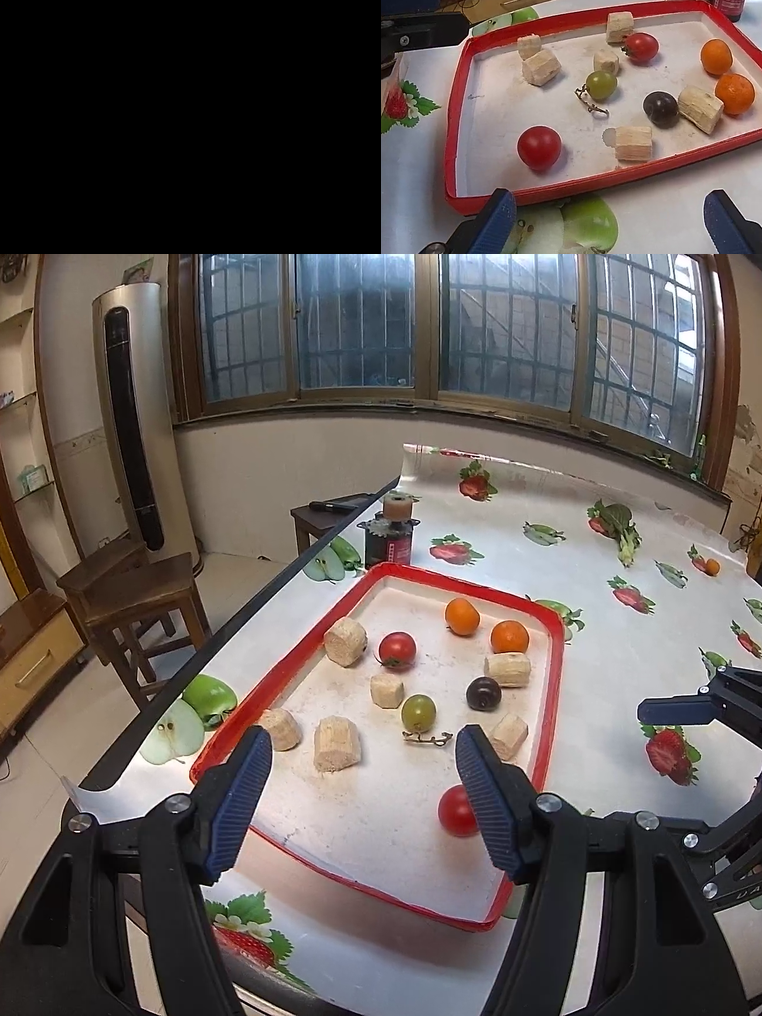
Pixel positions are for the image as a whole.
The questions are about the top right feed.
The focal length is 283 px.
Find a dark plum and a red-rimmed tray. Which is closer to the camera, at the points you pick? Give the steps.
Dark plum: at (661, 108), depth: about 22.1 cm
Red-rimmed tray: at (624, 180), depth: about 18.4 cm
Compare the depths: 18.4 < 22.1
Closer to the camera: red-rimmed tray
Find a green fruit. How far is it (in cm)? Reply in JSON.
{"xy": [601, 84], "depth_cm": 24.1}
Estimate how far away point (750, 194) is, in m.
0.19
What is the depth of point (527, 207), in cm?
19.1
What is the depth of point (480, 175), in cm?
20.4
